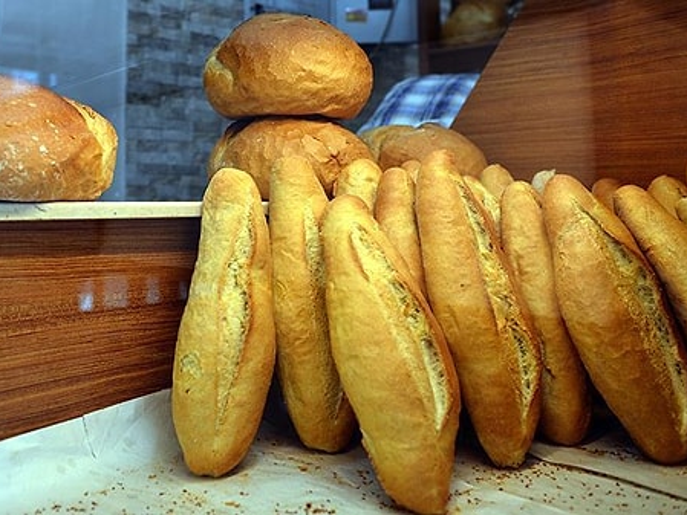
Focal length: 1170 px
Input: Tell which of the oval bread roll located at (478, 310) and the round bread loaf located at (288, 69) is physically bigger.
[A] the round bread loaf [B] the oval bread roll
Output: B
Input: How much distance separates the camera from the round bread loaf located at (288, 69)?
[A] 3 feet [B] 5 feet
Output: B
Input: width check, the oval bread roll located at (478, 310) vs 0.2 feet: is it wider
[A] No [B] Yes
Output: B
